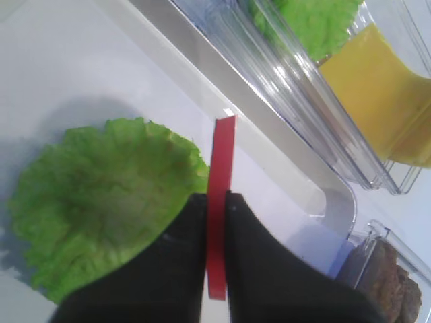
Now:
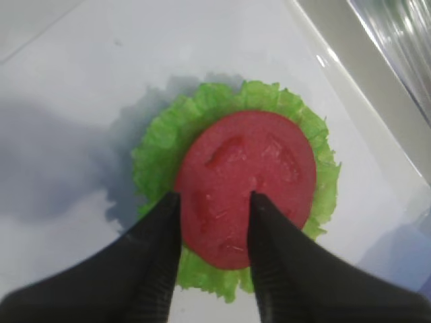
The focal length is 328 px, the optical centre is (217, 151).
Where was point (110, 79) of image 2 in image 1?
[8, 126]
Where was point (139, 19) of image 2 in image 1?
[33, 73]
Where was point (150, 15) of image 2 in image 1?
[43, 69]
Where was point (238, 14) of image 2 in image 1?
[126, 62]
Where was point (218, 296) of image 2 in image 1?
hidden
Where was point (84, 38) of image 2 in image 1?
out of view
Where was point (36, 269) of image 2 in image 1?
out of view
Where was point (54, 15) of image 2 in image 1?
out of view
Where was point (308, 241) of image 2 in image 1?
on the gripper
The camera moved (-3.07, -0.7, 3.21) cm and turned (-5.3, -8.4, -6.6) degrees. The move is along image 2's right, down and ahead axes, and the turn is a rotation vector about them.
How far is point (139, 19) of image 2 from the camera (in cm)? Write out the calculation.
In image 1: (33, 73)
Lens distortion: small
Without the rotation = (33, 73) rotated by (5.3, 8.4, 6.6) degrees = (99, 29)
Shift in x = 99 - 139 = -40 px
Pixels from centre = 99 - 217 = -118 px
Depth = (focal length * move right - pixels from centre * move ahead) / shift = (328 * (-3.07) - (-118) * 3.21) / (-40) = (-1006.96 - (-378.78)) / (-40) = -628.18 / (-40) = 15.7 cm
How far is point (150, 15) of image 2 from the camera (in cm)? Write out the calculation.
In image 1: (43, 69)
Lens distortion: small
Without the rotation = (43, 69) rotated by (5.3, 8.4, 6.6) degrees = (108, 26)
Shift in x = 108 - 150 = -42 px
Pixels from centre = 108 - 217 = -109 px
Depth = (focal length * move right - pixels from centre * move ahead) / shift = (328 * (-3.07) - (-109) * 3.21) / (-42) = (-1006.96 - (-349.89)) / (-42) = -657.07 / (-42) = 15.6 cm
